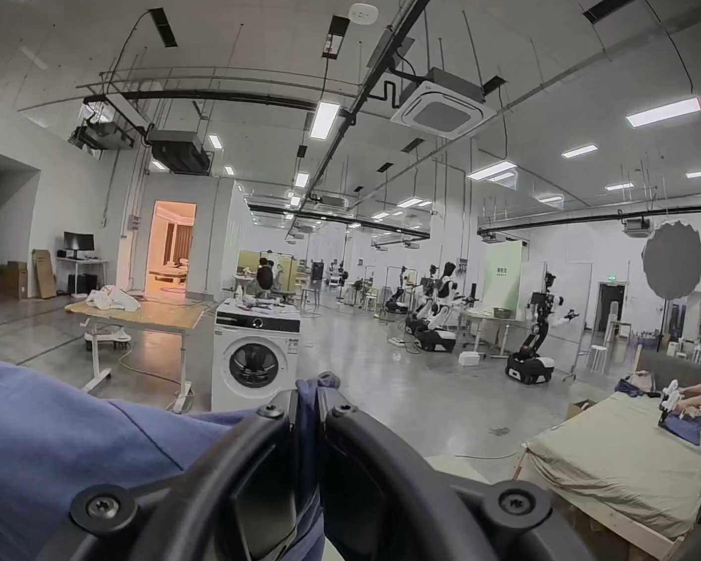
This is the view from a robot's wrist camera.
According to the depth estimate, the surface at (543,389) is 3.09 meters from the camera.
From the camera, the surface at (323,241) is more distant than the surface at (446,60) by 4.46 meters.
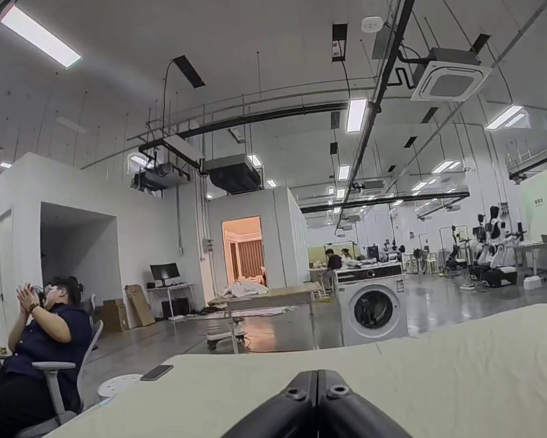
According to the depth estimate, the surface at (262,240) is 7.49 meters from the camera.
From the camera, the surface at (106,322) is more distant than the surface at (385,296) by 2.55 meters.
